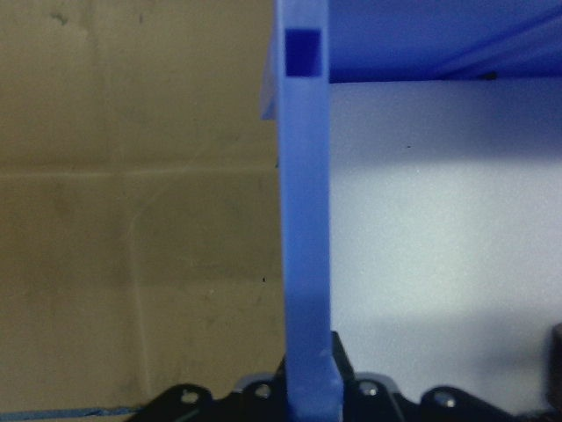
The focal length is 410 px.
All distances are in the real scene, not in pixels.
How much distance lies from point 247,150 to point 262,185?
1.27 inches

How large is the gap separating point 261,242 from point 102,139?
6.21 inches

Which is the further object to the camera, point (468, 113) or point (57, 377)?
point (57, 377)

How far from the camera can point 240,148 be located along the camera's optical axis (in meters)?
0.342

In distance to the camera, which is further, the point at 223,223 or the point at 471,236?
the point at 223,223

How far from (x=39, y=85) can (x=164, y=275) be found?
184 mm

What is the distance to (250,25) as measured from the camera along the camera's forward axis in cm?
32.1

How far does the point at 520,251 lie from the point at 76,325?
359 mm

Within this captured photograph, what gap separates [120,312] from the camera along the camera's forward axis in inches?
14.45

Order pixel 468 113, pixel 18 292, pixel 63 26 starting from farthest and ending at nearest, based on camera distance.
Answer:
pixel 18 292
pixel 63 26
pixel 468 113

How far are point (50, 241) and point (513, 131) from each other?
35.7 cm

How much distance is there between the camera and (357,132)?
0.727 ft

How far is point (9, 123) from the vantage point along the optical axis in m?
0.323

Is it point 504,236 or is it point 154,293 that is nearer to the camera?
point 504,236

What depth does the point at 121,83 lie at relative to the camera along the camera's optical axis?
32.3cm

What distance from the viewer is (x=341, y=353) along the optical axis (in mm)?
146

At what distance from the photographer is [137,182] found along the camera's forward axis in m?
0.342

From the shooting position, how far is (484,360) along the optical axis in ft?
0.798

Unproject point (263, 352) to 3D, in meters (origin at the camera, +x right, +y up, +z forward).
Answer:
(-0.020, -0.136, 0.387)

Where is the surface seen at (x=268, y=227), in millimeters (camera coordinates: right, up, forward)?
(-14, -15, 360)

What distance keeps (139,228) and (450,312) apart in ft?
0.833

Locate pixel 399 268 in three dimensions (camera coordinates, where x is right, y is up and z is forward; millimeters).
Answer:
(66, -34, 234)

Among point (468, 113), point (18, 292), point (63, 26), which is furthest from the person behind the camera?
point (18, 292)
